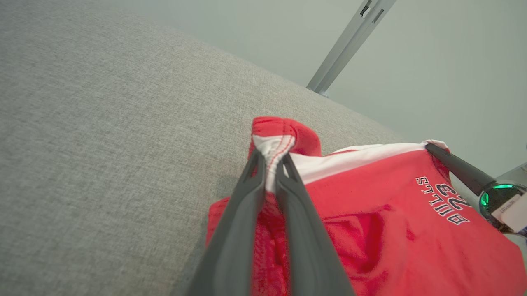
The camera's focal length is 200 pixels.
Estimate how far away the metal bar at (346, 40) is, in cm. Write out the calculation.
Actual size ≈ 6.1 cm
Edges: (340, 35), (358, 49)
Apparent size = √((358 - 340)² + (49 - 35)²) = 23 px
Distance from the camera = focal length × actual size / apparent size = 200 × 6.1 / 23 = 53.0 cm
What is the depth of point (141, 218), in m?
0.094
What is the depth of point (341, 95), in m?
0.615
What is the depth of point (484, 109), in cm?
62.5
